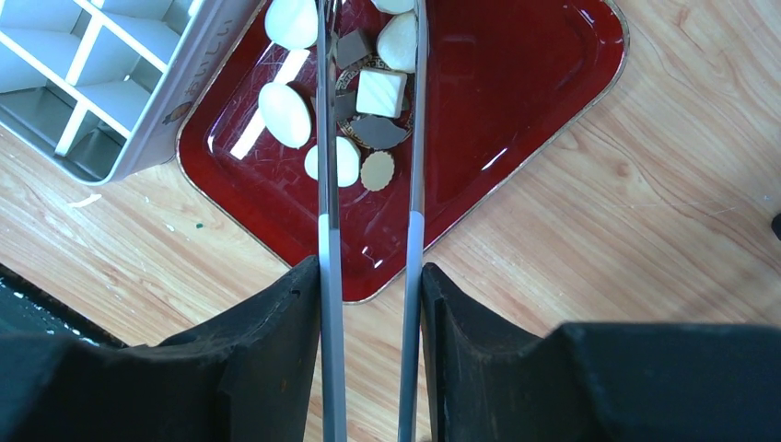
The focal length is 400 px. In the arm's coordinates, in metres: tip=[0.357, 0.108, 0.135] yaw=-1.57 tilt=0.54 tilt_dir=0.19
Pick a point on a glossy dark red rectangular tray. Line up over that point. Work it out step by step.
Glossy dark red rectangular tray: at (516, 91)
Where the gripper would land: (399, 184)
Offset right in the picture: about 0.068 m
Offset up in the picture: about 0.058 m
Picture right, in the arm's axes = (cos(yaw), sin(yaw)) = (cos(-1.57), sin(-1.57)) = (0.001, -1.000)
Picture up, in the arm's axes = (-sin(yaw), cos(yaw)) = (1.000, 0.001)
Move = offset right * picture right + offset up * picture up = 0.068 * (0.001, -1.000) + 0.058 * (1.000, 0.001) = (0.058, -0.068) m
New position = tip + move = (0.357, 0.108) + (0.058, -0.068) = (0.415, 0.040) m
Distance to move = sqrt(0.058^2 + (-0.068)^2) = 0.089 m
Lined up before moving (within 0.02 m)? 0.089 >= 0.02, so no
